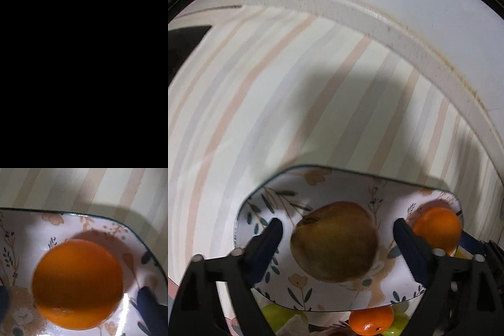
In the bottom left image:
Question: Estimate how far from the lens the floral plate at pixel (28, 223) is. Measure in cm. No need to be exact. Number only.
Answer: 15

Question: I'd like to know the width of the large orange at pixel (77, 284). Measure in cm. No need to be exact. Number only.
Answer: 6

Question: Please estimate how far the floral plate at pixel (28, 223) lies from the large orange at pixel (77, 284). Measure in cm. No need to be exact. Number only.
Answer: 8

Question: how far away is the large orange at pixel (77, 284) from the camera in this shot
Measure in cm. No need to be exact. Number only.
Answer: 10

